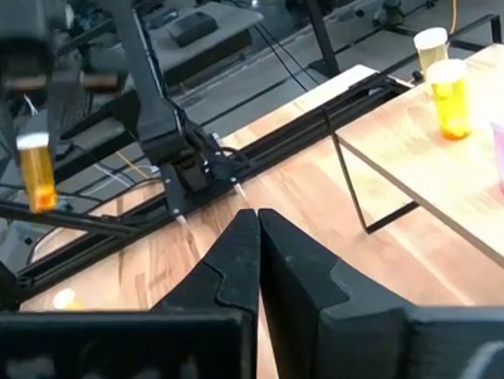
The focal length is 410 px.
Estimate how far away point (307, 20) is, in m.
3.67
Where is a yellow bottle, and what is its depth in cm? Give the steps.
Location: (448, 71)
Opposite edges: (445, 59), (451, 138)
Apparent size = sqrt((451 - 445)^2 + (138 - 59)^2) = 79 px
True size: about 6.4 cm
Distance from the camera = focal length * true size / apparent size = 410 * 6.4 / 79 = 33.2 cm
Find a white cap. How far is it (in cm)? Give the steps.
Location: (431, 37)
Opposite edges: (414, 44), (446, 33)
Apparent size = sqrt((446 - 414)^2 + (44 - 33)^2) = 34 px
True size: about 2.9 cm
Distance from the camera = focal length * true size / apparent size = 410 * 2.9 / 34 = 35.0 cm
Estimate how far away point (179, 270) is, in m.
0.58
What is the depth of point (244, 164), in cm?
70.4
